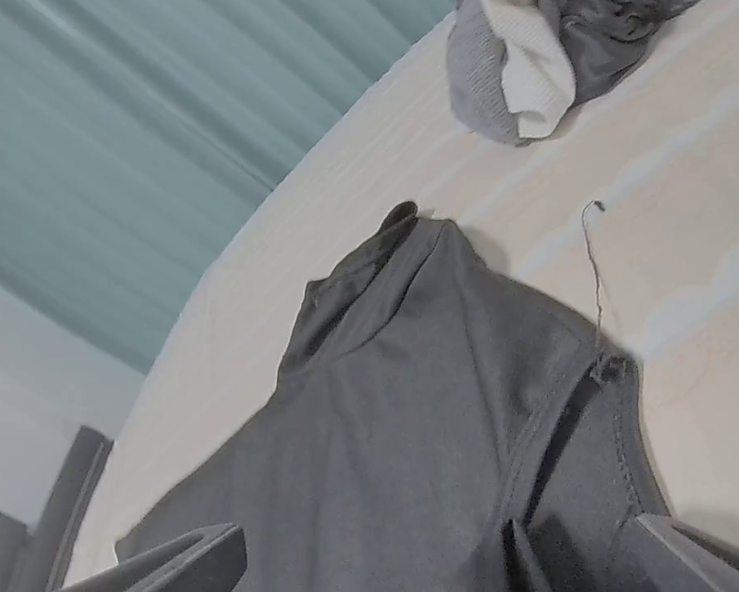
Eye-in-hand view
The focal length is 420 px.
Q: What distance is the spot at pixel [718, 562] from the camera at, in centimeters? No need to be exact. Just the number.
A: 5
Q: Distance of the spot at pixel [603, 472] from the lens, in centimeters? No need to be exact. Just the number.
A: 11
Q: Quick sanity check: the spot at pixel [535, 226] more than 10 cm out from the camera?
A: yes
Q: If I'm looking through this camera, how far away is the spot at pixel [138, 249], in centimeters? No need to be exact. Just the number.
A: 192
